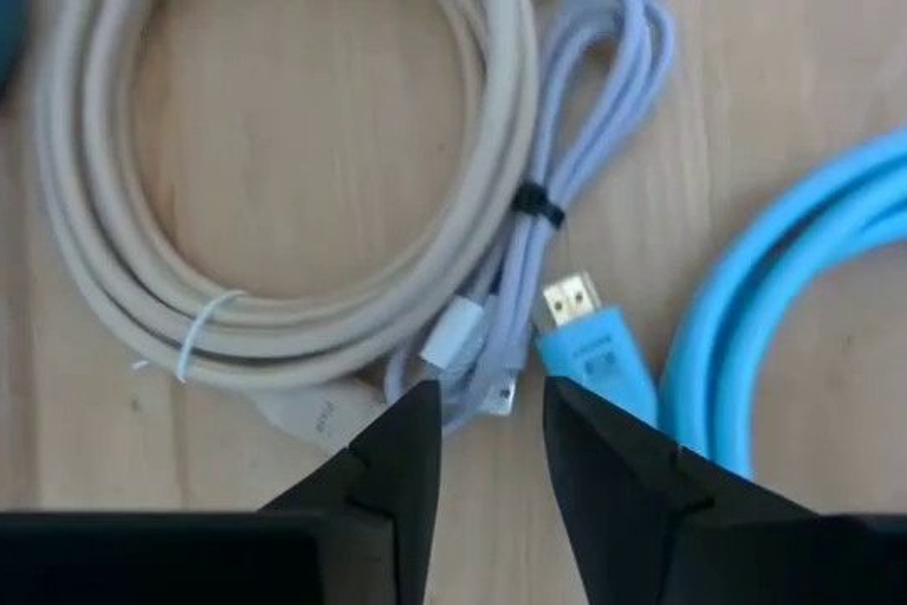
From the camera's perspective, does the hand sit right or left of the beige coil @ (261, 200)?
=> right
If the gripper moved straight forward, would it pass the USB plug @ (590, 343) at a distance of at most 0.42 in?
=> no
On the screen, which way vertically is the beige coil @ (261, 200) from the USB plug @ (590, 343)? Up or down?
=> up
